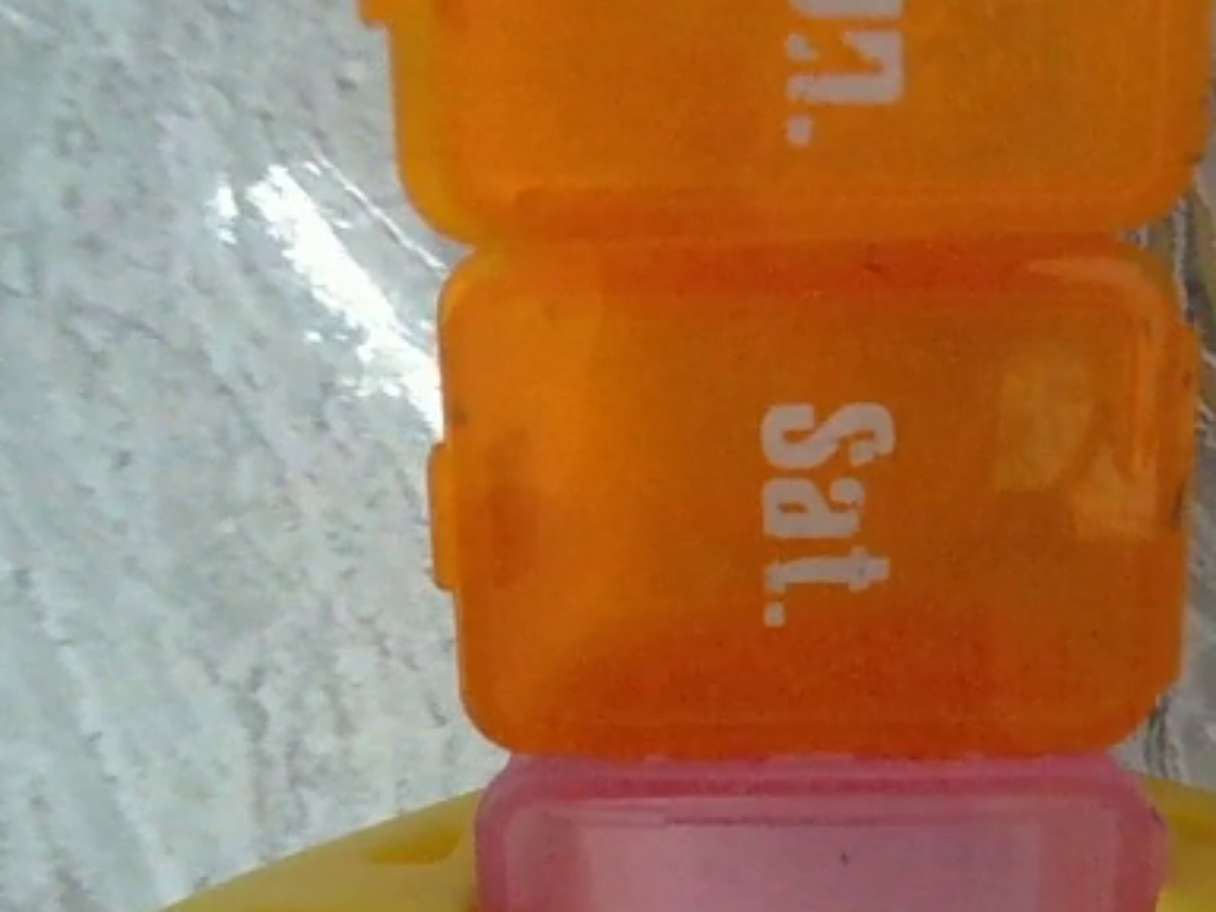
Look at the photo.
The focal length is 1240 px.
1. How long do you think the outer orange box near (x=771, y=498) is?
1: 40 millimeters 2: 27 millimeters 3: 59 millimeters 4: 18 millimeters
1
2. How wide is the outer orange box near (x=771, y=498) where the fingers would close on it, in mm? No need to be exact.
28 millimeters.
